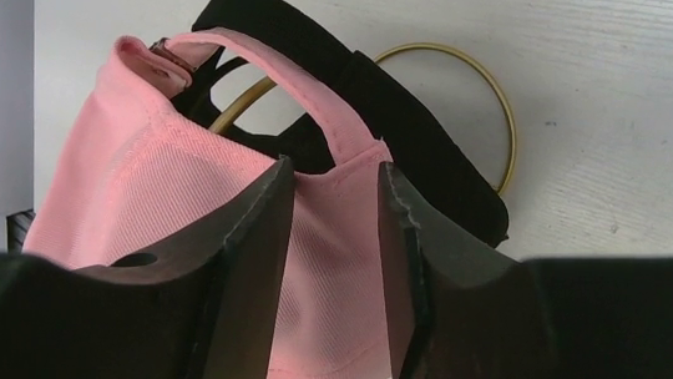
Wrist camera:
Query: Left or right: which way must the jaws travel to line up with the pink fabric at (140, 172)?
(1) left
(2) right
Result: 1
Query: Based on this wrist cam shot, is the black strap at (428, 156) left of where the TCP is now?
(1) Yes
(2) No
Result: 2
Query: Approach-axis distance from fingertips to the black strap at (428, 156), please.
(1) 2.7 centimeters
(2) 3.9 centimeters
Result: 1
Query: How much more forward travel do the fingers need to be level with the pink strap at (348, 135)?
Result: 1.1 centimeters.
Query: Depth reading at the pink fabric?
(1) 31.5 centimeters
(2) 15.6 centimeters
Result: 2
